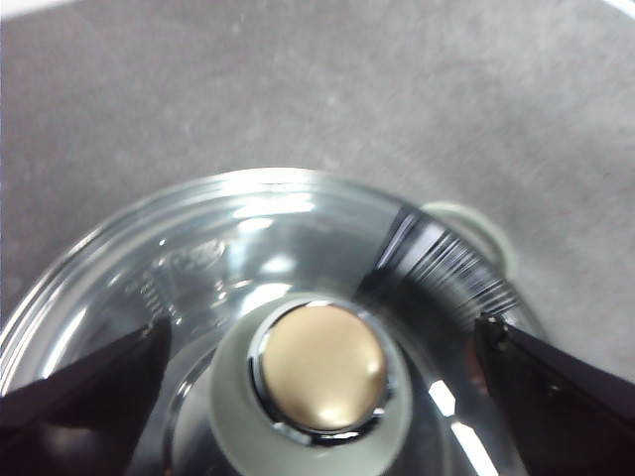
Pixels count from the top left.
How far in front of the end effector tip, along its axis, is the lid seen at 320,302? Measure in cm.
2.4
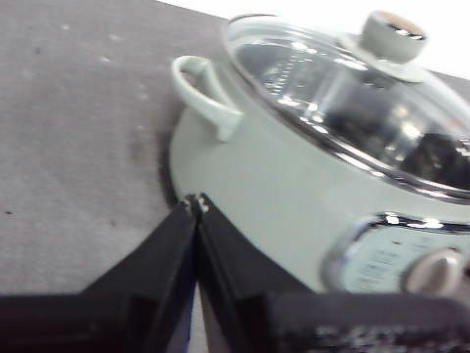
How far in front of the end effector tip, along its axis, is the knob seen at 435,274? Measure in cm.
10.5
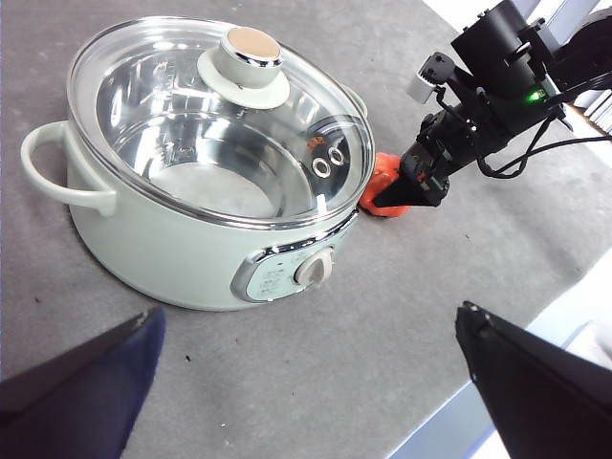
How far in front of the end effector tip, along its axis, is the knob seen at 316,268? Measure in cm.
19.8
